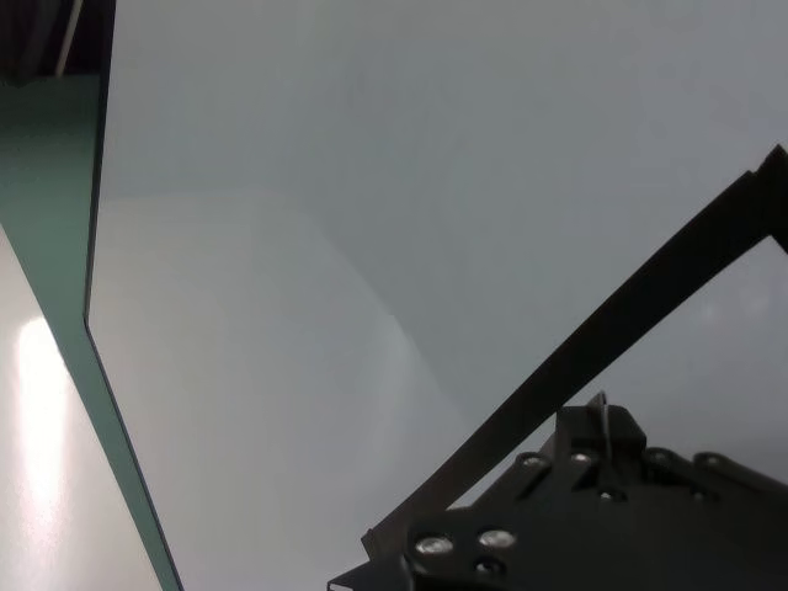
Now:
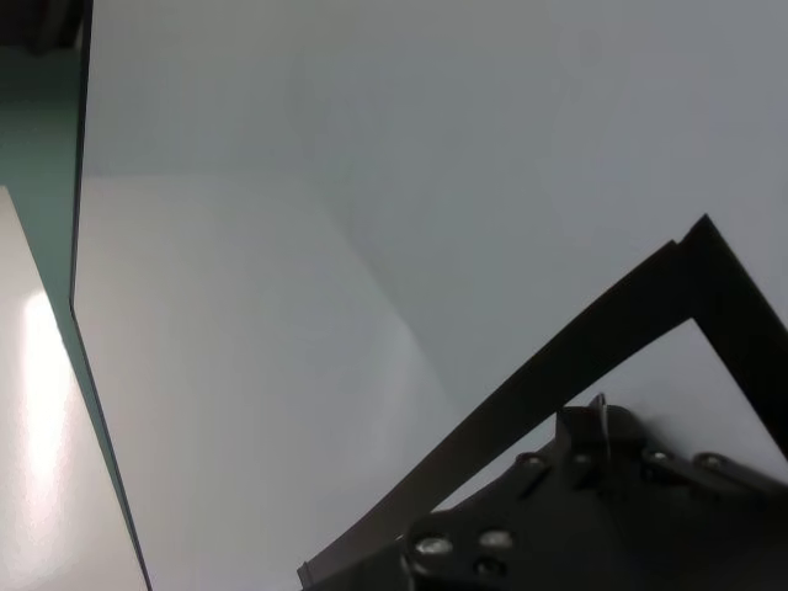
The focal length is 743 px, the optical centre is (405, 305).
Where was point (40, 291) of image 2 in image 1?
[36, 317]
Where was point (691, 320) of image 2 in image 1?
[769, 238]
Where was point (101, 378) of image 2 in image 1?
[125, 386]
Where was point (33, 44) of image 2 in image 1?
[11, 70]
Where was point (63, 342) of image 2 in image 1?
[65, 362]
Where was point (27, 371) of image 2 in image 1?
[32, 392]
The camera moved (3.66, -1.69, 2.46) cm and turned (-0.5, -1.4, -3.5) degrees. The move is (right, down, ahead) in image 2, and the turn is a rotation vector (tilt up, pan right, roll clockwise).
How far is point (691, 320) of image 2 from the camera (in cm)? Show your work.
In image 1: (769, 238)
Lens distortion: small
Without the rotation = (769, 238) rotated by (0.5, 1.4, 3.5) degrees = (796, 254)
Shift in x = 796 - 691 = 105 px
Pixels from centre = 796 - 405 = 391 px
Depth = (focal length * move right - pixels from centre * move ahead) / shift = (743 * 3.66 - 391 * 2.46) / 105 = (2719.38 - 961.86) / 105 = 1757.52 / 105 = 16.7 cm
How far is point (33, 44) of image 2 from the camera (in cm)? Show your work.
In image 1: (11, 70)
Lens distortion: small
Without the rotation = (11, 70) rotated by (0.5, 1.4, 3.5) degrees = (48, 43)
Shift in x = 48 - 33 = 15 px
Pixels from centre = 48 - 405 = -357 px
Depth = (focal length * move right - pixels from centre * move ahead) / shift = (743 * 3.66 - (-357) * 2.46) / 15 = (2719.38 - (-878.22)) / 15 = 3597.6 / 15 = 239.8 cm
